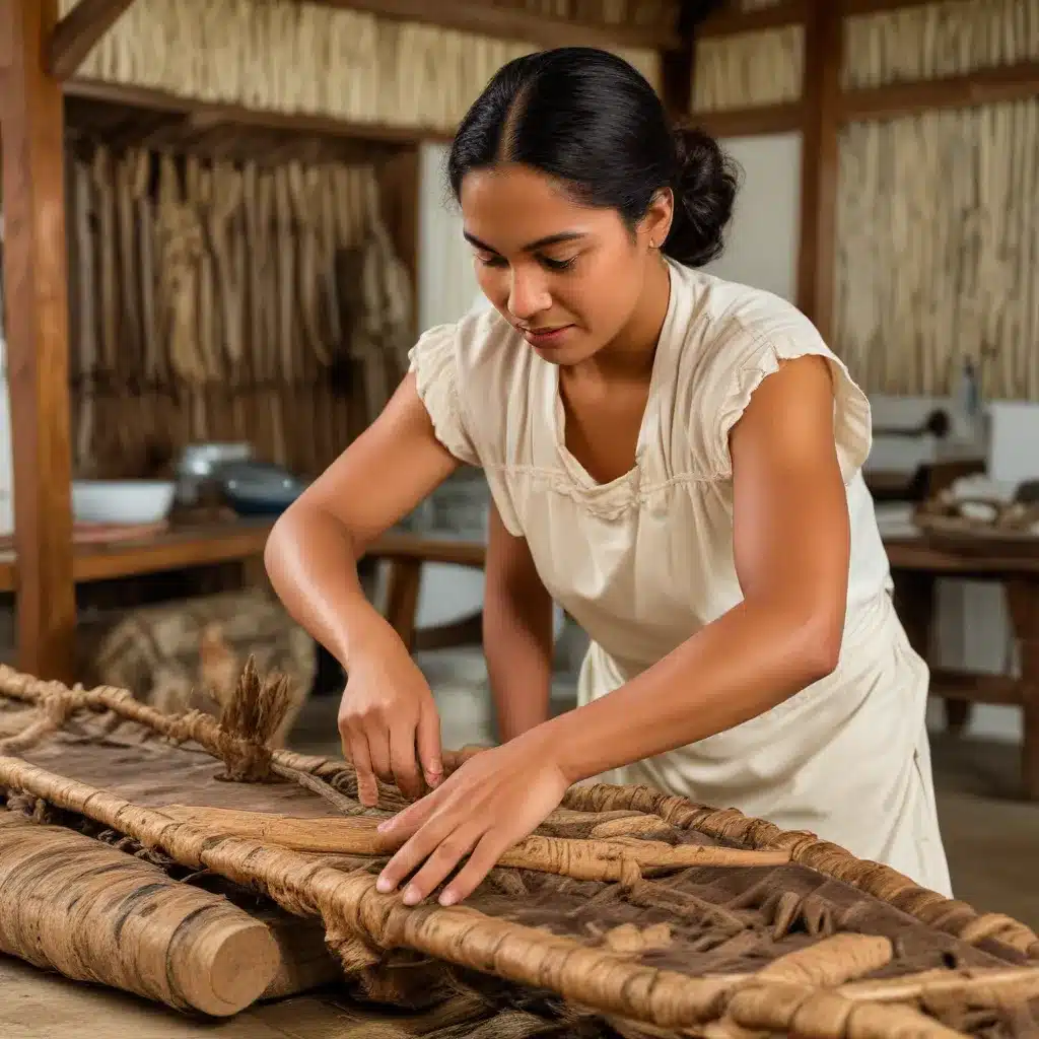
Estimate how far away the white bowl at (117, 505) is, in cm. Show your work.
Opposite edges: (71, 502), (173, 502)
True size ≈ 28.2 cm
Size in the image = 173 - 71 = 102 px
Focal length ≈ 1530 px
Distance = focal length * true size / size in the image = 1530 * 28.2 / 102 = 423.0 cm
